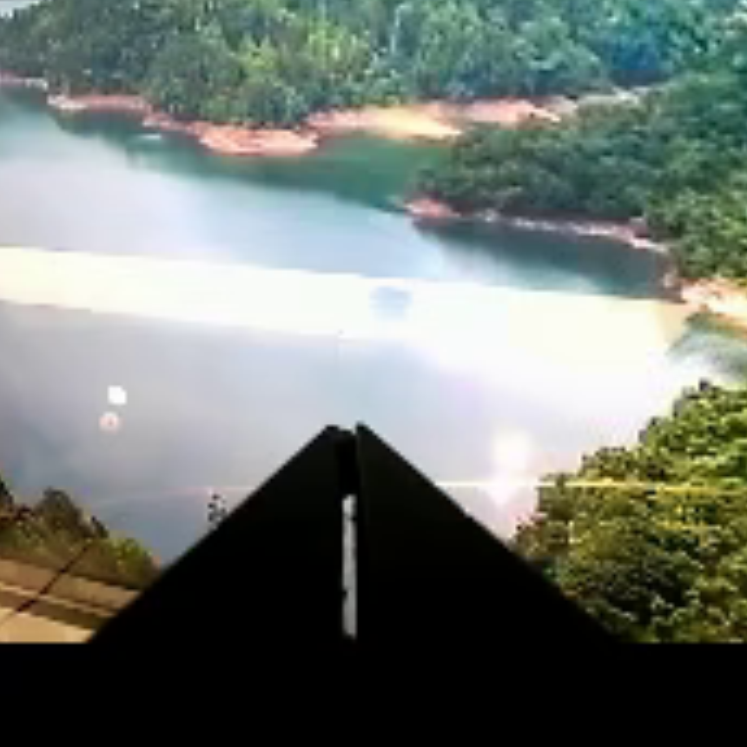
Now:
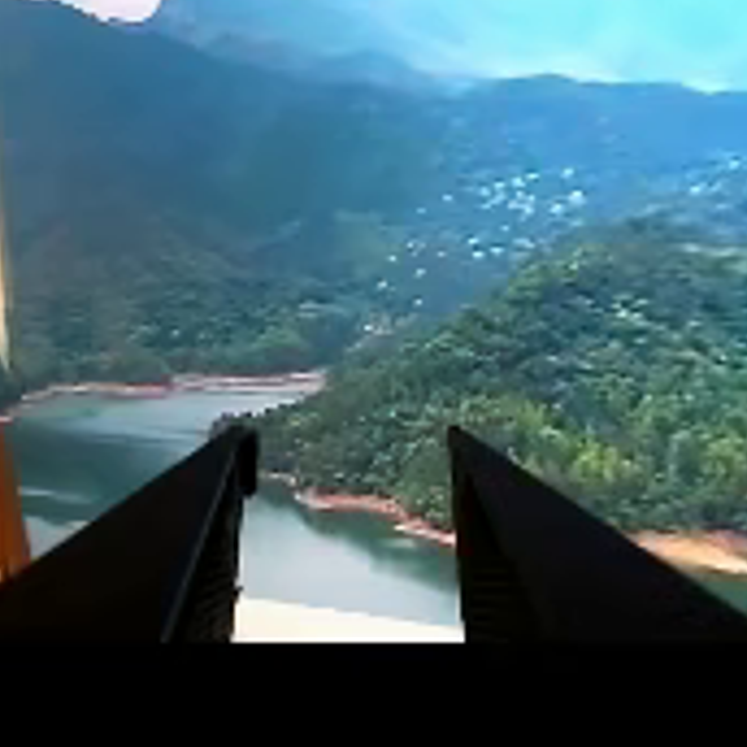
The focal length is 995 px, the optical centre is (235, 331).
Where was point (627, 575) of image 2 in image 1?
on the gripper
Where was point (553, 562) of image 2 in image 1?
on the gripper
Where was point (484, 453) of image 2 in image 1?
on the gripper
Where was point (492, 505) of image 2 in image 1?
on the gripper
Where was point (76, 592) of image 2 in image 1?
on the gripper
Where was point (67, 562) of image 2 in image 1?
on the gripper
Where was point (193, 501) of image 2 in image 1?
on the gripper
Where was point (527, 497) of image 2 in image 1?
on the gripper
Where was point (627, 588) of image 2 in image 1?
on the gripper
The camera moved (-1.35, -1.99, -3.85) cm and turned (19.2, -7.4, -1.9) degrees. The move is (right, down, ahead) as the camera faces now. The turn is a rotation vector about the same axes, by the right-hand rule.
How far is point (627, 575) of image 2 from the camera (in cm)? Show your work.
Match in image 1: it moves with the camera, so can't triangulate
Depth ~ 11.2 cm
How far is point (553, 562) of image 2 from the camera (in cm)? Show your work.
Match in image 1: it moves with the camera, so can't triangulate
Depth ~ 11.6 cm
